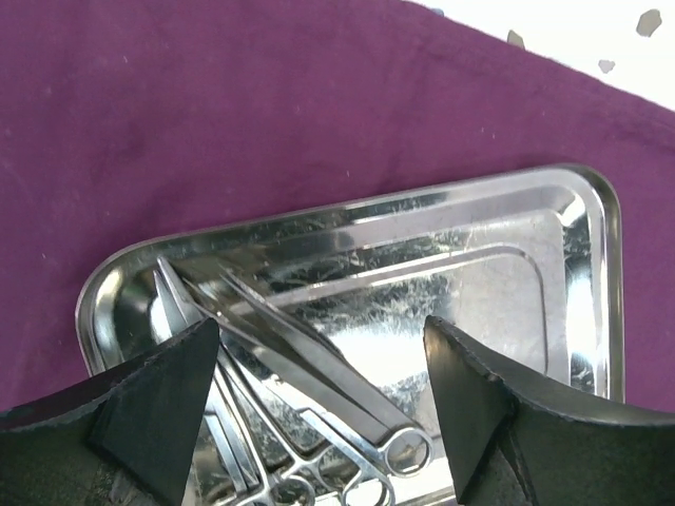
- Can the camera see the tray right now?
- Yes.
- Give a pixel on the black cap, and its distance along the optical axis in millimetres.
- I can't see the black cap here.
